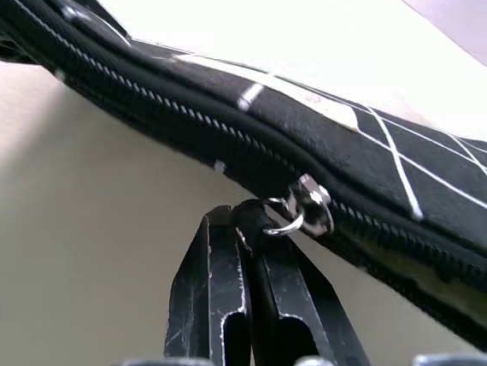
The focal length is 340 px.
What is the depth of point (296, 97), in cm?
8.5
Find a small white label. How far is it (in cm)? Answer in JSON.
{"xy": [339, 113], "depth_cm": 9.1}
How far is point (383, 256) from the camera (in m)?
0.068
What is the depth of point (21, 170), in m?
0.157
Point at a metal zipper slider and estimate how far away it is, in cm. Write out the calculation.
Position in the image: (308, 201)
Edge pixels: (298, 229), (299, 177)
Size in the image = sqrt((299 - 298)^2 + (229 - 177)^2) = 52 px
Real size ≈ 1.1 cm
Distance = focal length * real size / size in the image = 340 * 1.1 / 52 = 7.2 cm
